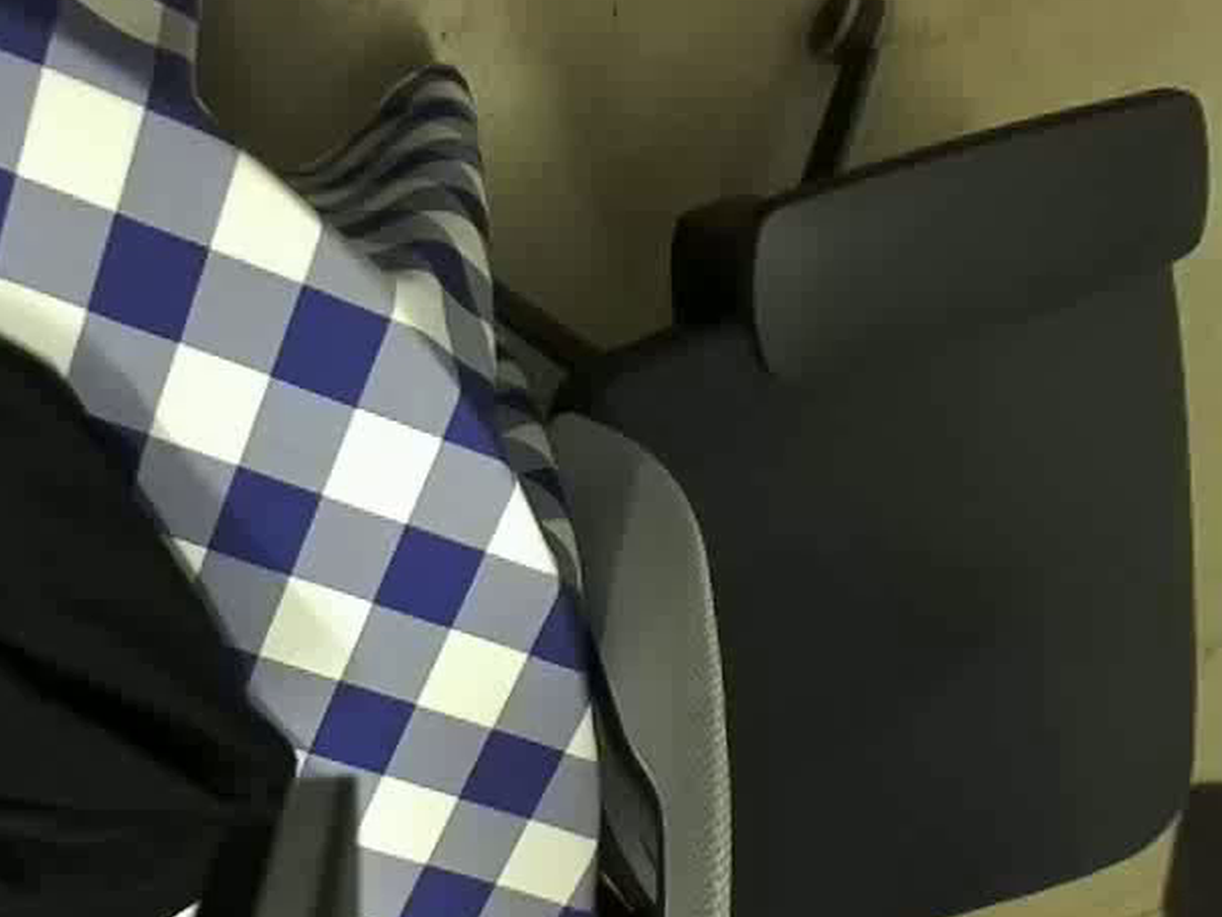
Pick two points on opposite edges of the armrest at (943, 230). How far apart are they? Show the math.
Actual size ≈ 10.2 cm
Endpoints: (922, 151), (969, 325)
Size in pixels = √((969 − 922)² + (325 − 151)²) = 180 px
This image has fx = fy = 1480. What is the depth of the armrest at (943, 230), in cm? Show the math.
Depth = focal length × actual size ÷ size in pixels = 1480 × 10.2 ÷ 180 = 83.9 cm
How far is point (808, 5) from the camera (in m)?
1.300
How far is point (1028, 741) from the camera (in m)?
1.094
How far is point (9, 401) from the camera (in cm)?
59.1
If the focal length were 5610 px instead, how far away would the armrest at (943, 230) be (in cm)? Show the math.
Depth = focal length × actual size ÷ size in pixels = 5610 × 10.2 ÷ 180 = 317.9 cm
